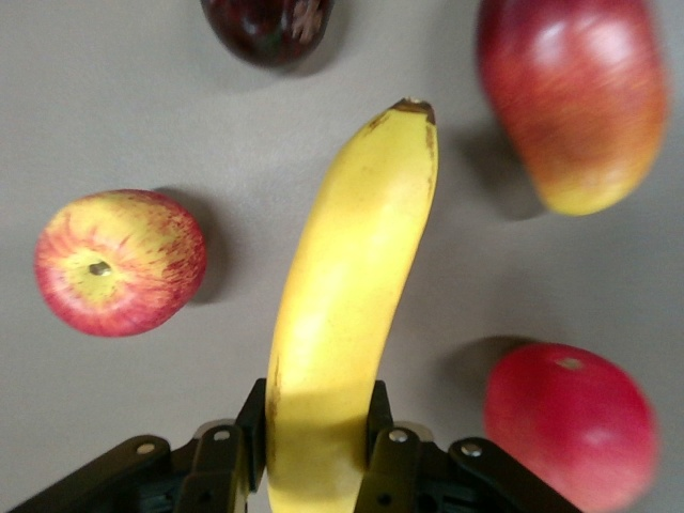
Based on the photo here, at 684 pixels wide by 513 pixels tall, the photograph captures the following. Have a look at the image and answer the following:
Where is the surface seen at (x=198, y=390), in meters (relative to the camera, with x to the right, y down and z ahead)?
(-0.096, 0.084, 0.268)

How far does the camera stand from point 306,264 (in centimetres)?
12.8

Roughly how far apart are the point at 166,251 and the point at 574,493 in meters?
0.217

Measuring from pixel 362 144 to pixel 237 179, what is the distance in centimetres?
12.8

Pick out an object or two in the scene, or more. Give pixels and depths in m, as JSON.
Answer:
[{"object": "banana", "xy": [353, 300], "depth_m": 0.124}]

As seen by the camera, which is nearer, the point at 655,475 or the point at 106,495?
the point at 106,495

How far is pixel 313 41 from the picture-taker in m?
0.186

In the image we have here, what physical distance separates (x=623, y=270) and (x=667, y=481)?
0.142 meters

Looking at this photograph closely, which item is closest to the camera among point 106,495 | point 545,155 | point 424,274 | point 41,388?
point 106,495

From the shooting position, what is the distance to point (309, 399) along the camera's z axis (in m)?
0.129

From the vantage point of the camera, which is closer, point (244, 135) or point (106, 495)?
point (106, 495)

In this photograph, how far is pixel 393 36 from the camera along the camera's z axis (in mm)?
212

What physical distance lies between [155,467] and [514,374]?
0.550 feet

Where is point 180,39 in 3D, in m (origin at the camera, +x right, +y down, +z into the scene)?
(-0.089, -0.120, 0.221)

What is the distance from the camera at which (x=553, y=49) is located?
158 millimetres

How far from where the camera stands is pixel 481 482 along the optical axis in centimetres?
9.8

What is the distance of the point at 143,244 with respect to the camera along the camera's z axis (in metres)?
0.184

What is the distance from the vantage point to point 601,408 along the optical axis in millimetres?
180
